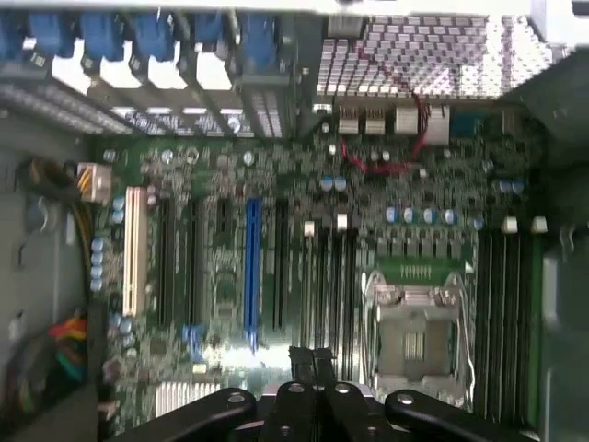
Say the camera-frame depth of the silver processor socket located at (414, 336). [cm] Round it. 25cm
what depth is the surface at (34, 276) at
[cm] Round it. 21cm
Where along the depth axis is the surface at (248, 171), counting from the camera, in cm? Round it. 26cm
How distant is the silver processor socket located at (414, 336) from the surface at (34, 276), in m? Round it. 0.25m
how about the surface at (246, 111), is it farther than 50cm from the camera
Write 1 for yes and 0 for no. 0
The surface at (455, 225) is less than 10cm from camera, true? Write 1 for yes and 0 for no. 0
